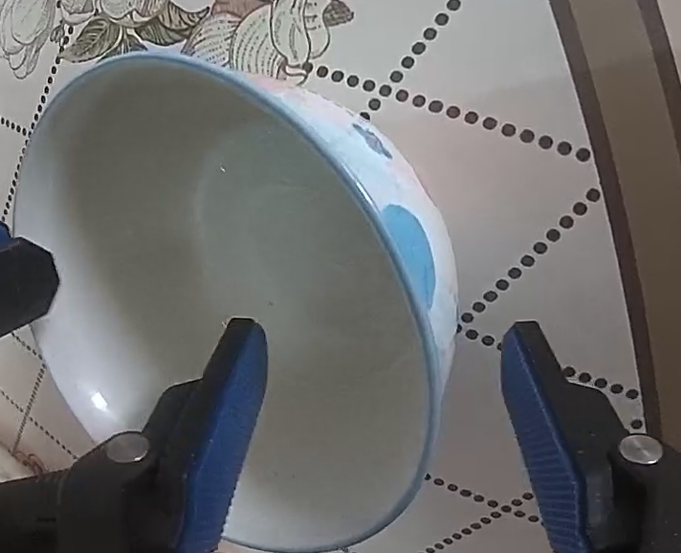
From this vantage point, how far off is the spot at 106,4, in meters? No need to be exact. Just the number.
0.18
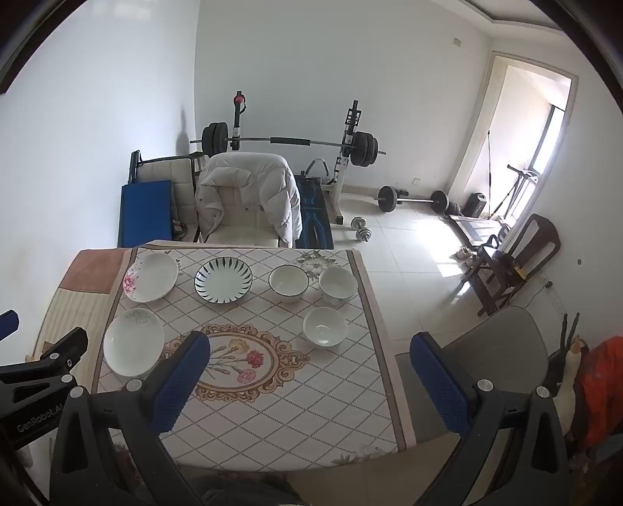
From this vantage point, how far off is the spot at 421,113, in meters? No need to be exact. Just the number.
1.97
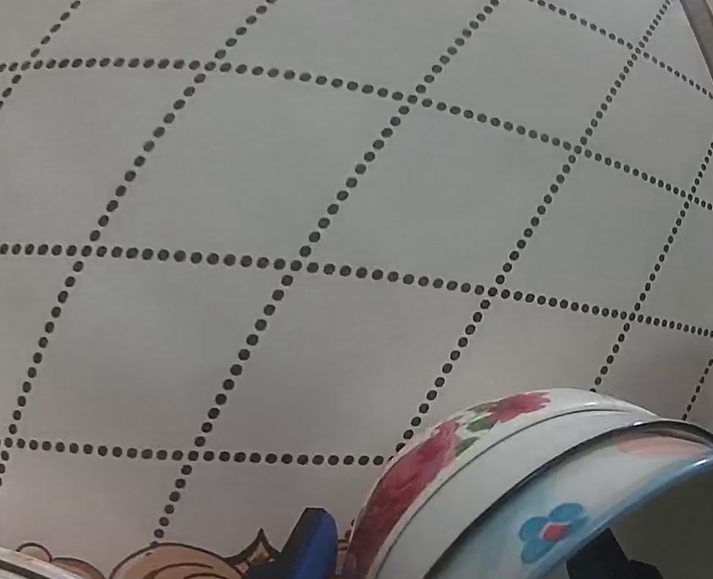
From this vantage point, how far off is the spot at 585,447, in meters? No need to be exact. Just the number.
0.09
